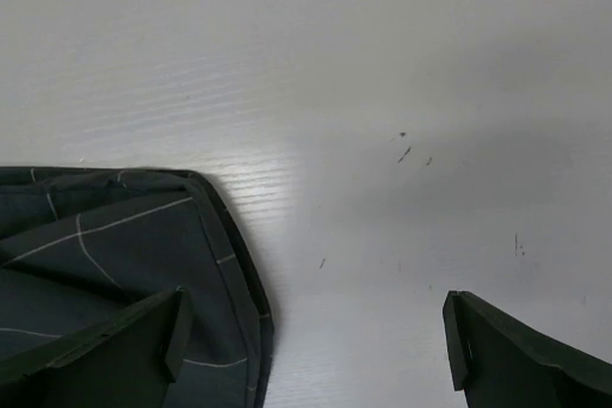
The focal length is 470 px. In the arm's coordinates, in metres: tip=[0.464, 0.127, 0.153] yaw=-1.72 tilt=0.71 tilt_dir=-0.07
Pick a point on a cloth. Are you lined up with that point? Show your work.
Cloth: at (51, 249)
Where the gripper would land if lowered vertically: (340, 237)
Offset right in the picture ≈ -0.156 m
Offset up in the picture ≈ -0.003 m
Picture right, in the arm's axes = (cos(yaw), sin(yaw)) = (cos(-1.72), sin(-1.72)) = (-0.149, -0.989)
Picture up, in the arm's axes = (-sin(yaw), cos(yaw)) = (0.989, -0.149)
Move = offset right · picture right + offset up · picture up = -0.156 · (-0.149, -0.989) + (-0.003) · (0.989, -0.149) = (0.020, 0.155) m
Goal = tip + move = (0.464, 0.127) + (0.020, 0.155) = (0.484, 0.282) m
Distance to move = √(0.020² + 0.155²) = 0.156 m
Lined up (within 0.02 m)? 0.156 ≥ 0.02, so no
